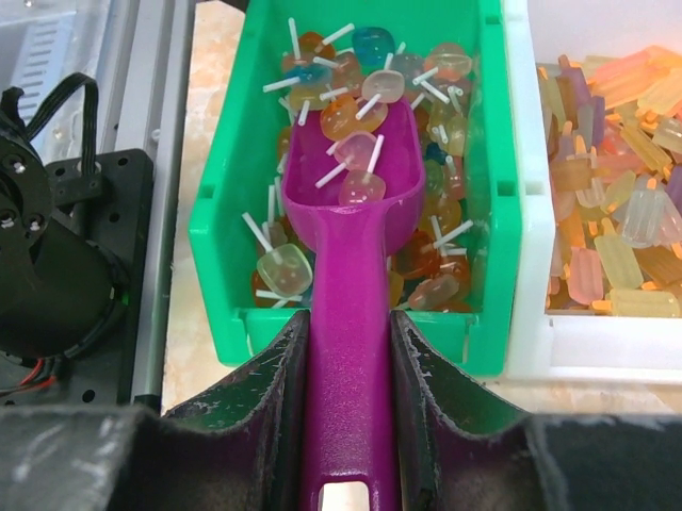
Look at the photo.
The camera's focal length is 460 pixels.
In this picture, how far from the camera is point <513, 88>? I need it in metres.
0.181 metres
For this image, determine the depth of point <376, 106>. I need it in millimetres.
219 millimetres
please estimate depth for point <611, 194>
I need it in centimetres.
21.1 centimetres
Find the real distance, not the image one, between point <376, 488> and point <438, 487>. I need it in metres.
0.039 metres
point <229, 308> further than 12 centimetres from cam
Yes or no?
Yes
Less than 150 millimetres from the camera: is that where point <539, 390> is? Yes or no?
No
